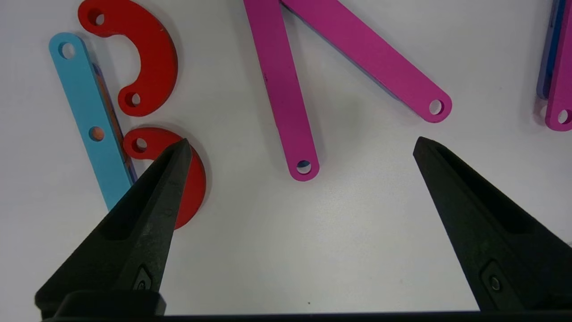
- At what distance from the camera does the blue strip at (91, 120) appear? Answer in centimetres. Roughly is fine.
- Roughly 18 cm.
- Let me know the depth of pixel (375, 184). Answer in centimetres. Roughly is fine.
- Close to 20 cm.
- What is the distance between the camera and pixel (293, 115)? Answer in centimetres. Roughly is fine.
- 18 cm or so.
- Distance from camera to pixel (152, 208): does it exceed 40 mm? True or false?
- True
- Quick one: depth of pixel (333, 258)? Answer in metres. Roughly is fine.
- Its depth is about 0.21 m.
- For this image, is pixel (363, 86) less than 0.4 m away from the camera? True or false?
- True
